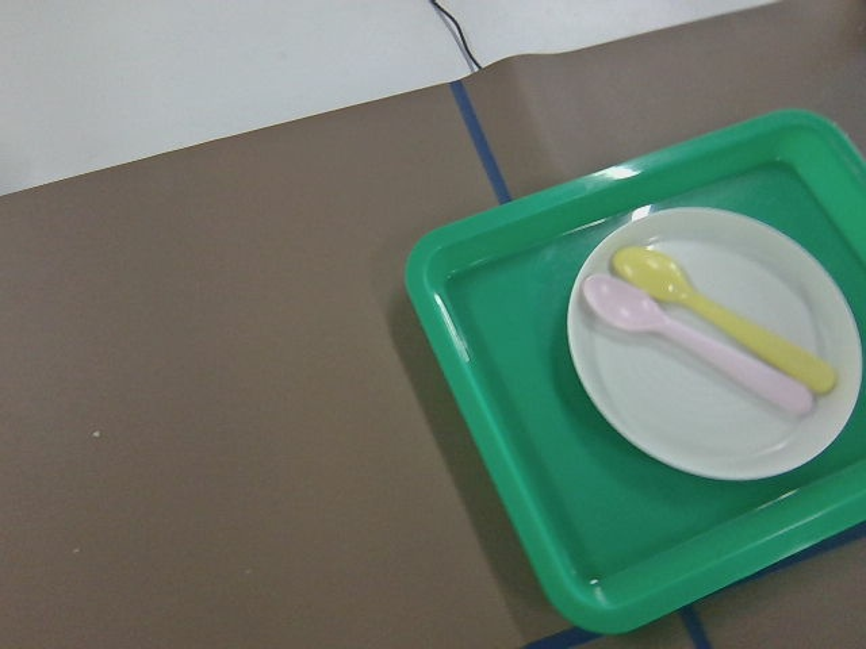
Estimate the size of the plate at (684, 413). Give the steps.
True size ≈ 18.8 cm
Opposite edges: (583, 264), (845, 422)
Apparent size = √((845 - 583)² + (422 - 264)²) = 306 px
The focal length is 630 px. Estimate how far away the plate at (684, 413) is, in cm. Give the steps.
Depth = focal length · true size / apparent size = 630 · 18.8 / 306 = 38.7 cm
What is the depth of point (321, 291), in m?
0.429
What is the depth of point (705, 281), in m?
0.428
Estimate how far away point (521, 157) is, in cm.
47.0
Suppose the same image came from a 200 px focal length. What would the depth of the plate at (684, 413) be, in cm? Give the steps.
Depth = focal length · true size / apparent size = 200 · 18.8 / 306 = 12.3 cm
